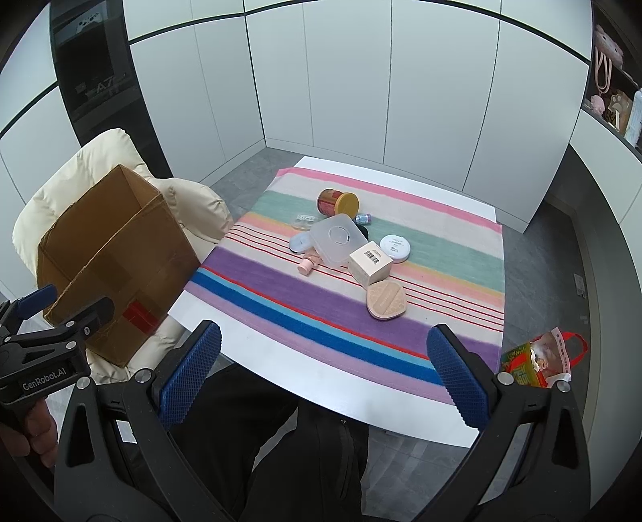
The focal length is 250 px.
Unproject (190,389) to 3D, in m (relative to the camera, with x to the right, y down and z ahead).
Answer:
(-0.050, 0.051, 0.074)

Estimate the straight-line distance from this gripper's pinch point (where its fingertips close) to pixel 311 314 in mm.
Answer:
249

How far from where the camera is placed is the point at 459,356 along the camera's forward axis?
0.08 meters

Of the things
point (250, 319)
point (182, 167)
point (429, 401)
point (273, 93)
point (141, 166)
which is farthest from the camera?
point (273, 93)

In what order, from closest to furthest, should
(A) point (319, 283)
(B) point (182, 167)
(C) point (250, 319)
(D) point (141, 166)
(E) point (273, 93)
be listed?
1. (C) point (250, 319)
2. (A) point (319, 283)
3. (D) point (141, 166)
4. (B) point (182, 167)
5. (E) point (273, 93)

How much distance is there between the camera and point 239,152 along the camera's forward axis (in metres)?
1.50

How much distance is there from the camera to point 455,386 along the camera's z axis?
0.245 ft

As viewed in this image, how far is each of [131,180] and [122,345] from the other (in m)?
0.35

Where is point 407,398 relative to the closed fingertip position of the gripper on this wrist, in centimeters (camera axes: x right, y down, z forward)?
(11.5, 16.0, 14.9)

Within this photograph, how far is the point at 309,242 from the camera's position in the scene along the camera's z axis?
0.45 meters

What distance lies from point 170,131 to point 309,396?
133.7 centimetres

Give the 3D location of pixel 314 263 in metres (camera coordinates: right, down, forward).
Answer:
(-0.012, 0.016, 0.419)

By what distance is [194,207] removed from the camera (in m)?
0.50

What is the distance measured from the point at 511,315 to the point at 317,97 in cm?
145.5

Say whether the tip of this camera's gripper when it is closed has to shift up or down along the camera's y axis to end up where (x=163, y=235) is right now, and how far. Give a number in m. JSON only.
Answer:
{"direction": "up", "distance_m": 0.067}

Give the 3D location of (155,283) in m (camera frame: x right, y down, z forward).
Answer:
(-0.302, 0.053, 0.372)

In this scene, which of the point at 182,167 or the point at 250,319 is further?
the point at 182,167

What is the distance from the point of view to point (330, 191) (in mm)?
469

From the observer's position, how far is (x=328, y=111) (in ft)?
4.04

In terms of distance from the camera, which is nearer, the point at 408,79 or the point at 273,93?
the point at 408,79

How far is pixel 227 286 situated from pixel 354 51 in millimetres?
1178

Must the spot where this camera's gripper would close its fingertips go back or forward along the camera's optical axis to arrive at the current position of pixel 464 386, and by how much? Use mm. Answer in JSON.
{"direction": "back", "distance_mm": 60}

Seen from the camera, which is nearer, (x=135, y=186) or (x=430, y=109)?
(x=135, y=186)

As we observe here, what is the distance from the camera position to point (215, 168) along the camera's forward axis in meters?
1.39

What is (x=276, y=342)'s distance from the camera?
344 mm

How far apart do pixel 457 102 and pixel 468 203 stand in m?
0.67

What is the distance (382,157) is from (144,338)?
133.7 centimetres
